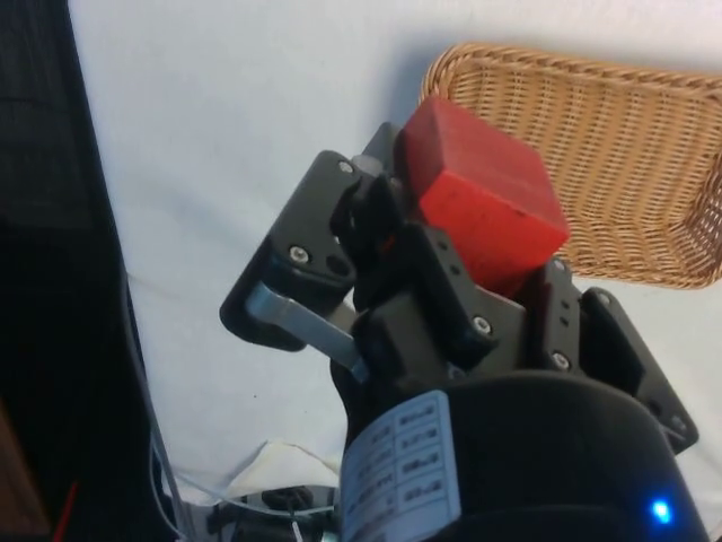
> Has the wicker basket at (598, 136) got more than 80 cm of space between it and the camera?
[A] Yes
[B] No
B
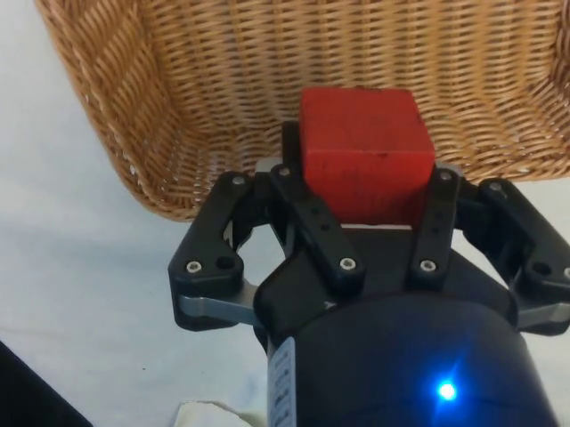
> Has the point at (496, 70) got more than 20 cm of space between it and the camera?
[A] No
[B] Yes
B
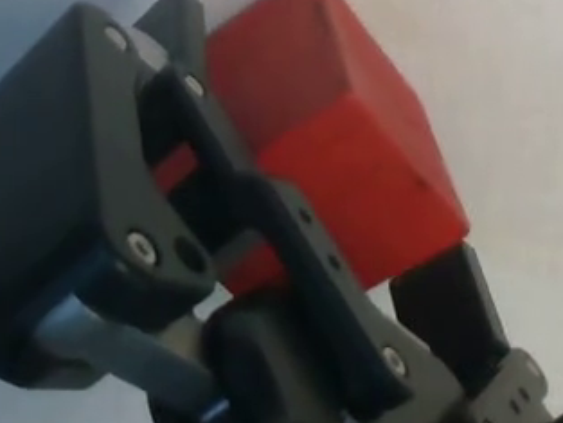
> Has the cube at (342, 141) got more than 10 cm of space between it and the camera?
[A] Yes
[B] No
A
